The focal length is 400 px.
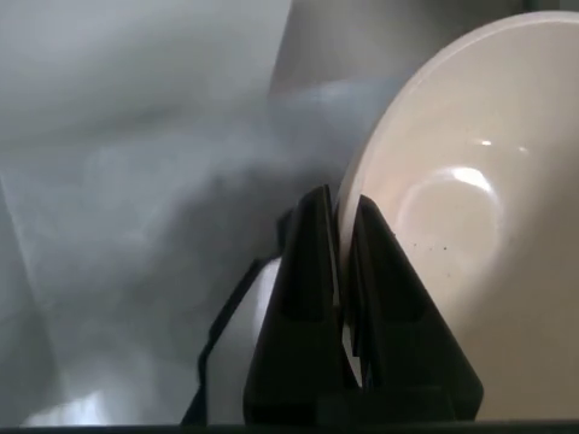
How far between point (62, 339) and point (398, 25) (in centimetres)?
73.8

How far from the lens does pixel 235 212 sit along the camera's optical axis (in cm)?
71.1

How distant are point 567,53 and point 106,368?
2.520ft

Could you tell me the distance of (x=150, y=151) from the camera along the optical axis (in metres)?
0.682

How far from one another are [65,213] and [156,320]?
0.766 ft

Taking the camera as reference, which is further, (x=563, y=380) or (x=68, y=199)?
(x=68, y=199)

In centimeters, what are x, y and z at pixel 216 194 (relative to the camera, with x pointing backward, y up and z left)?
(-70.5, 4.0, 12.9)

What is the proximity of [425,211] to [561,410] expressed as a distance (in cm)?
8.6

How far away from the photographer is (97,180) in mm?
671

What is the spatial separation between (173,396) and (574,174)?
730 mm

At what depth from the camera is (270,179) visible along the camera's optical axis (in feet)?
2.359

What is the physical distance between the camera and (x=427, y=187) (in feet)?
0.520

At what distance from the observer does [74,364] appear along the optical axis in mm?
681

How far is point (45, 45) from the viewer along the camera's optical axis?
10.60 inches

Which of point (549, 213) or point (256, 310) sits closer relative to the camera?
point (549, 213)

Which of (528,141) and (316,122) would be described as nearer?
(528,141)

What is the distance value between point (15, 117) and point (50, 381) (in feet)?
1.496

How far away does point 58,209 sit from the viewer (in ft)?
2.174

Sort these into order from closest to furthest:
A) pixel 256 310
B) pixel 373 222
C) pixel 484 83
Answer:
1. pixel 373 222
2. pixel 484 83
3. pixel 256 310

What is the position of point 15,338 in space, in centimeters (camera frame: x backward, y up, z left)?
(-58.1, -17.6, 39.8)

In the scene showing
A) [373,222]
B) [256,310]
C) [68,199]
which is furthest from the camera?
[68,199]

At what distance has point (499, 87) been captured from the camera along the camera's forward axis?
0.132m

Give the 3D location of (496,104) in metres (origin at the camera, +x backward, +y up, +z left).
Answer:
(-0.140, 0.041, -0.076)
